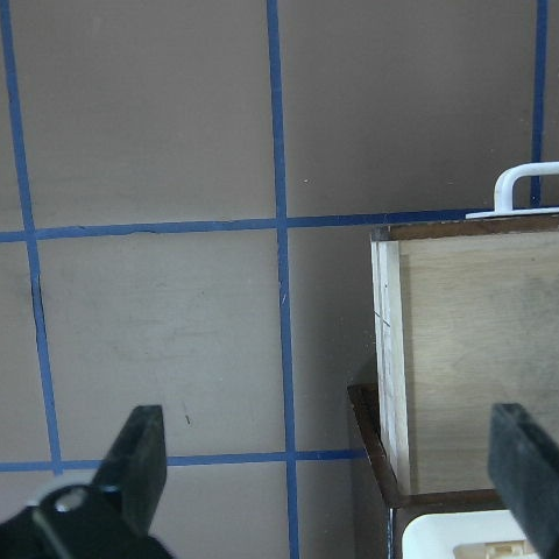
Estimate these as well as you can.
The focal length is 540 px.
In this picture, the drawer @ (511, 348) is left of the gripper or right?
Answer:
right
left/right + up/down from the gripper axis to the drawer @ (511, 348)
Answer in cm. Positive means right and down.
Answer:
(15.0, 6.4)
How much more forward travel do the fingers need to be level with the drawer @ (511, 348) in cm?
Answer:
24.2
